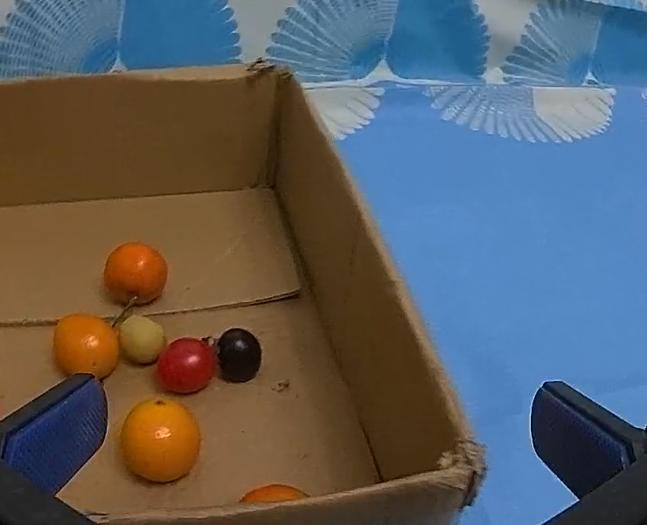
nearer of pixel (592,427) and pixel (613,303)	Pixel (592,427)
camera depth of pixel (482,401)	38.2 cm
pixel (90,230) z-depth	45.7 cm
pixel (266,321) ↔ pixel (592,427) distance	30.5 cm
depth of pixel (611,143)	66.8 cm
farther item, pixel (266,321) vs pixel (531,245)	Pixel (531,245)
